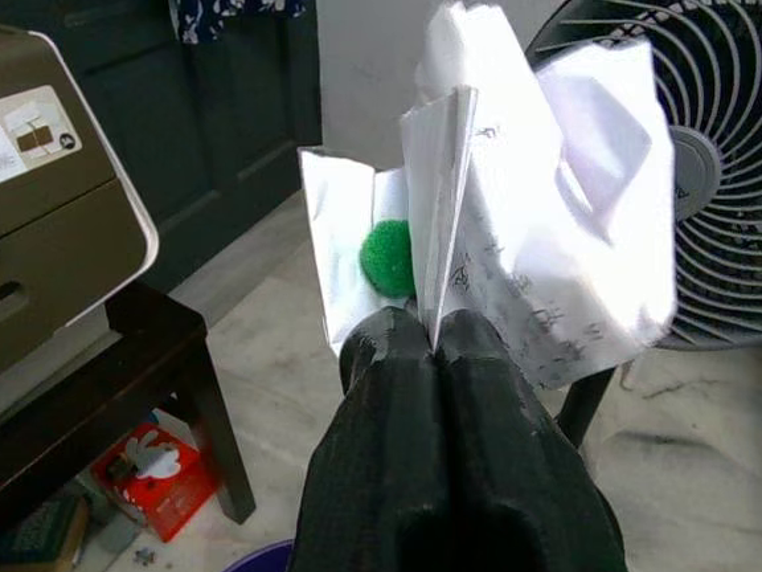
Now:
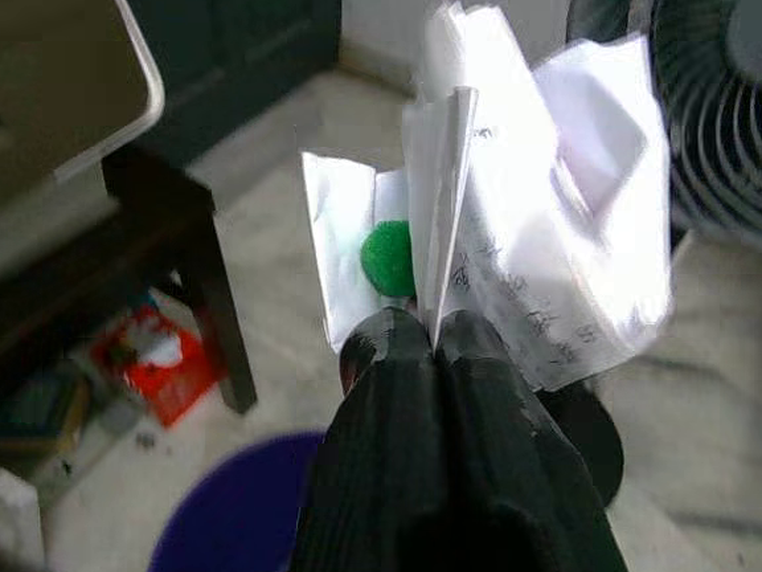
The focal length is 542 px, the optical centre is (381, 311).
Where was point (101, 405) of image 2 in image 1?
[100, 524]
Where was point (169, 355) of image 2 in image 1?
[168, 468]
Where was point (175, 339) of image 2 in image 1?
[173, 452]
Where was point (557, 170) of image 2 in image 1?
moved
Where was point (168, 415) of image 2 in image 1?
[167, 528]
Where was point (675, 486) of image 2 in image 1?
[678, 566]
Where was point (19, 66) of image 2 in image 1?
[35, 240]
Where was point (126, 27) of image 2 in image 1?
[126, 195]
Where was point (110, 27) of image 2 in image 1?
[112, 196]
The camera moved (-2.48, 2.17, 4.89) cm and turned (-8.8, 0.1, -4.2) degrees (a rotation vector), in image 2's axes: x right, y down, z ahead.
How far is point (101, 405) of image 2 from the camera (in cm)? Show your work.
Match in image 1: (100, 524)
Lens distortion: small
Without the rotation = (100, 524) rotated by (8.8, -0.1, 4.2) degrees = (100, 413)
Parallax in y = 413 - 405 = 8 px, too small to triangulate
Depth by eye ~ 86.0 cm
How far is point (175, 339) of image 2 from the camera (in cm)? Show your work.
Match in image 1: (173, 452)
Lens distortion: small
Without the rotation = (173, 452) rotated by (8.8, -0.1, 4.2) degrees = (171, 351)
Parallax in y = 351 - 339 = 12 px
Pixels from centre = 351 - 311 = 40 px
Depth = (focal length * move down - pixels from centre * move ahead) / parallax = (542 * 2.17 - 40 * 4.89) / 12 = (1176.14 - 195.6) / 12 = 980.54 / 12 = 81.7 cm
